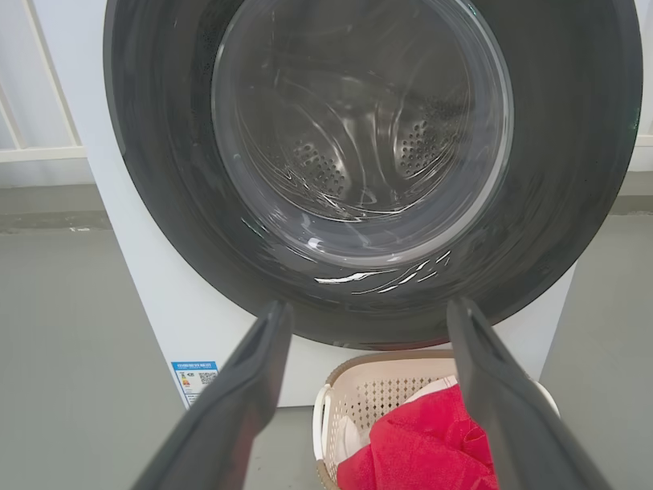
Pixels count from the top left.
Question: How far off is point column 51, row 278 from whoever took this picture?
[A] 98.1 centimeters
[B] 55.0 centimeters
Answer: A

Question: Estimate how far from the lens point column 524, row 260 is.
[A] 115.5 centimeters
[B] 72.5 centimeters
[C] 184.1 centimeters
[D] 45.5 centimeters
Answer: D

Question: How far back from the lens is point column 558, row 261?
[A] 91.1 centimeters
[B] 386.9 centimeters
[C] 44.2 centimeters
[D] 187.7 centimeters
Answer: C

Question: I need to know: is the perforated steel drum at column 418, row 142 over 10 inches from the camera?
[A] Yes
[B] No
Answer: A

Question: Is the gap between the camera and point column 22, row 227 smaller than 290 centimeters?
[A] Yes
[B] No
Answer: A

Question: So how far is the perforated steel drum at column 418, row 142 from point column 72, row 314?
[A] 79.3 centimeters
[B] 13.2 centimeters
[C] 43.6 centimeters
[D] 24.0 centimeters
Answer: A

